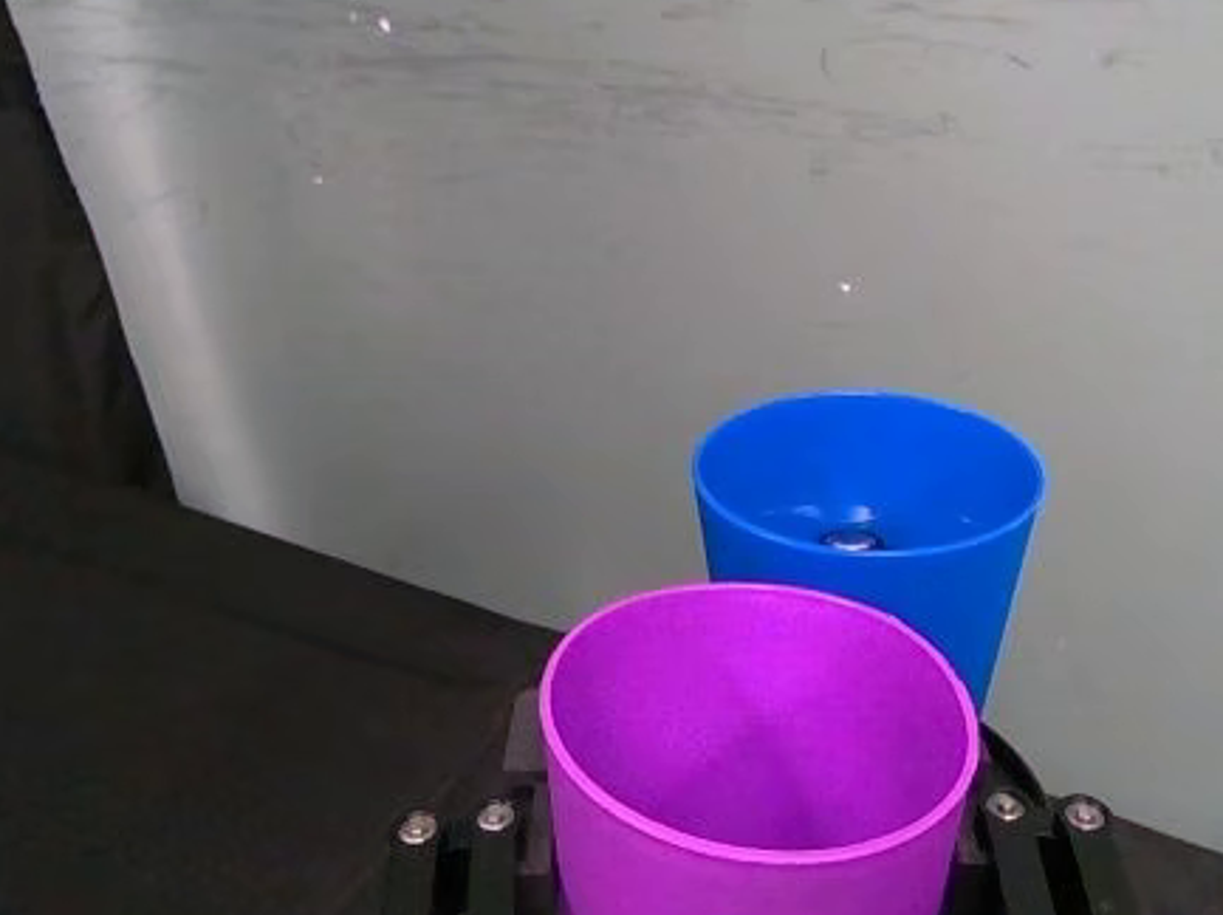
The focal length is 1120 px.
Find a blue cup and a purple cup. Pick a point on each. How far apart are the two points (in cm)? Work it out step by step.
Blue cup: pixel (896, 504), depth ≈ 23.7 cm
Purple cup: pixel (764, 746), depth ≈ 13.6 cm
Difference across the image ≈ 4.2 cm
Depth difference = 23.7 - 13.6 = 10.1 cm
Straight-line distance = √(difference across the image² + depth difference²) = √(4.2² + 10.1²) = 10.9 cm
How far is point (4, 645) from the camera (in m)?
0.45
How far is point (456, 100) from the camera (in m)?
0.72
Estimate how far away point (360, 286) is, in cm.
84.4
